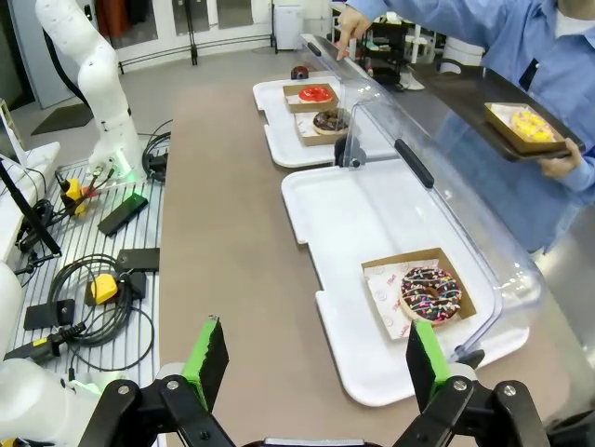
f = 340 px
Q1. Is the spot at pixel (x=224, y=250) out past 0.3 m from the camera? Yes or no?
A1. yes

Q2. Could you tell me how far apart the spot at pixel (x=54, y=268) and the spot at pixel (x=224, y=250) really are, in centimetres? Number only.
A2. 52.9

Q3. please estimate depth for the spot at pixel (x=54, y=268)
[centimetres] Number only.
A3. 71.0

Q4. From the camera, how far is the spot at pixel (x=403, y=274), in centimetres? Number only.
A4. 50.7

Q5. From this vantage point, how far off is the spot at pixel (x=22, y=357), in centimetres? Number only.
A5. 49.8

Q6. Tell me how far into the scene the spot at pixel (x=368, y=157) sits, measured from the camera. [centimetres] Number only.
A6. 70.8

